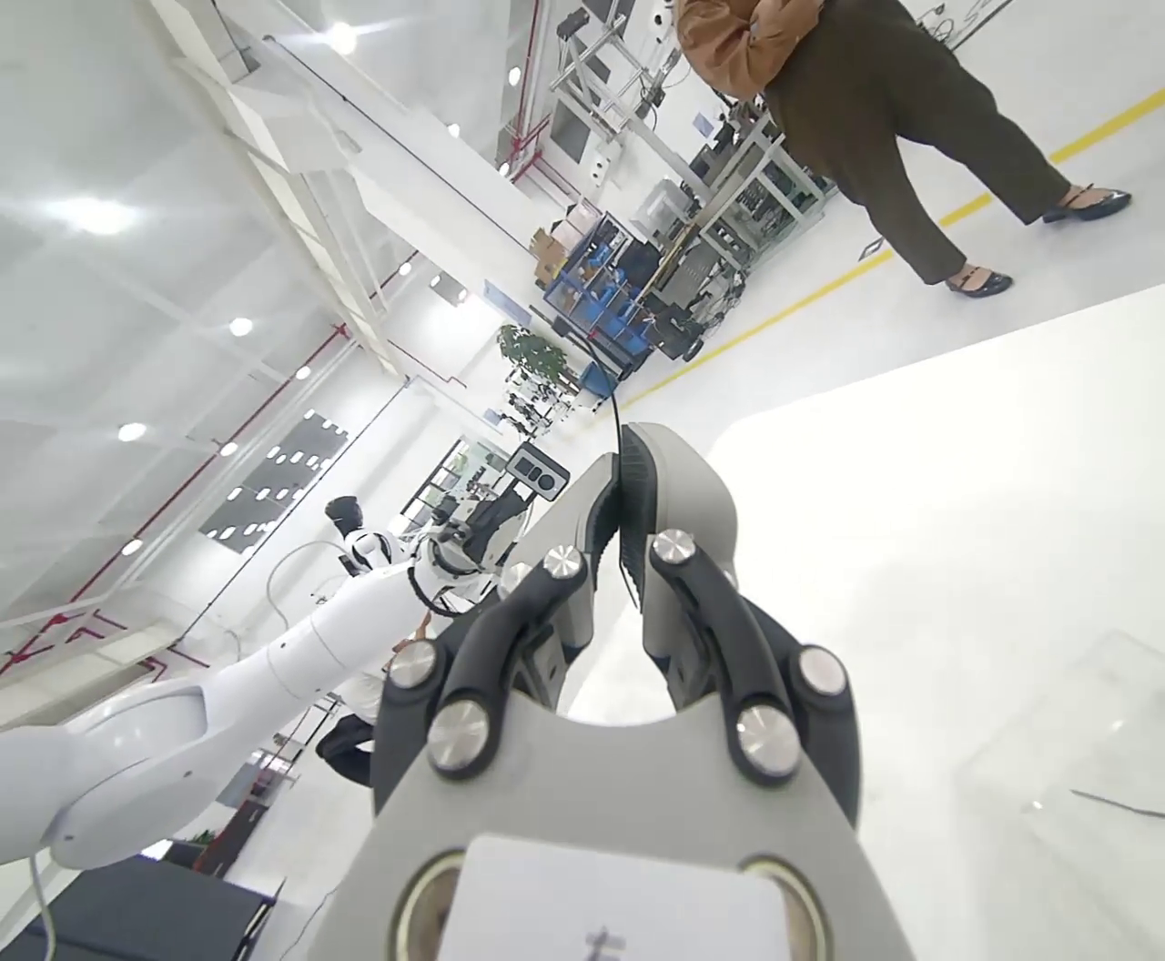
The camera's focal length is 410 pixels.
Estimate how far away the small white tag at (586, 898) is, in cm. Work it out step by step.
Actual size ≈ 3.5 cm
Edges: (454, 898), (781, 898)
Size in the image = 781 - 454 = 327 px
Distance = focal length * actual size / size in the image = 410 * 3.5 / 327 = 4.4 cm
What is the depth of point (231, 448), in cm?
532.2
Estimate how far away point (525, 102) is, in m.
5.391
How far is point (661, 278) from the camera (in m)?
4.009
